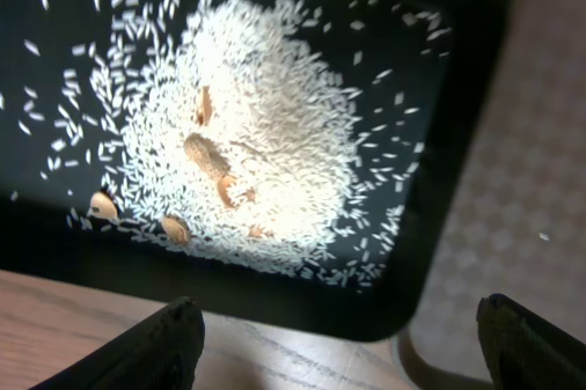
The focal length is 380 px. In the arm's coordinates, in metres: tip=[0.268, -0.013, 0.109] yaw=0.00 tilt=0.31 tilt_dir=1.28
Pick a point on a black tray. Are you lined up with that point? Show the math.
Black tray: pixel (19, 243)
Spot straight below the gripper: (316, 209)
Offset right in the image: about -0.149 m
Offset up in the image: about -0.013 m
Image right, in the arm's axes = (cos(yaw), sin(yaw)) = (cos(0.00), sin(0.00)) = (1.000, 0.000)
Image up, in the arm's axes = (-sin(yaw), cos(yaw)) = (0.000, 1.000)
Move = offset right * image right + offset up * image up = -0.149 * (1.000, 0.000) + (-0.013) * (0.000, 1.000) = (-0.149, -0.013) m
Target = tip + move = (0.268, -0.013) + (-0.149, -0.013) = (0.119, -0.026) m
Length of the move = sqrt((-0.149)^2 + (-0.013)^2) = 0.150 m
Lined up (within 0.02 m)? 0.150 >= 0.02, so no
